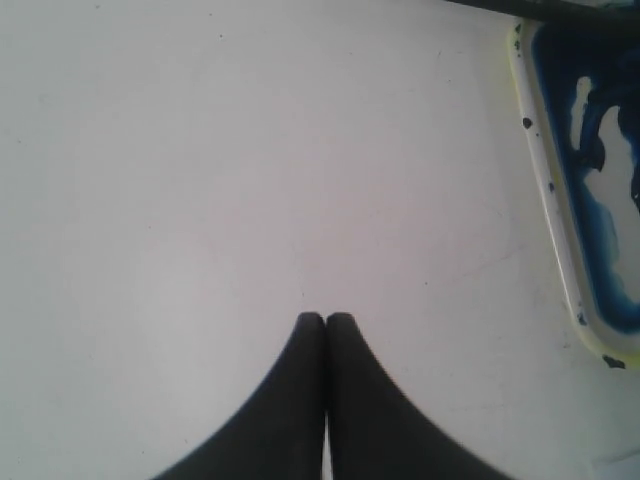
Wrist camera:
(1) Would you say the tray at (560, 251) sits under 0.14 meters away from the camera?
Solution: no
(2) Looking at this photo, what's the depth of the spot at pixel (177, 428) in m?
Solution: about 0.257 meters
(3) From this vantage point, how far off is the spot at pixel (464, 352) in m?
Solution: about 0.254 meters
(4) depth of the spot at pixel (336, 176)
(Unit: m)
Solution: about 0.266 meters
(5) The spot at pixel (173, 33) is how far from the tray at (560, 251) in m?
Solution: about 0.238 meters
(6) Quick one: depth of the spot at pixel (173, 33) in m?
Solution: about 0.279 meters
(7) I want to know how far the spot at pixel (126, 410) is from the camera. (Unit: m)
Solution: about 0.259 meters
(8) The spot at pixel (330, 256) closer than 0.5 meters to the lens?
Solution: yes
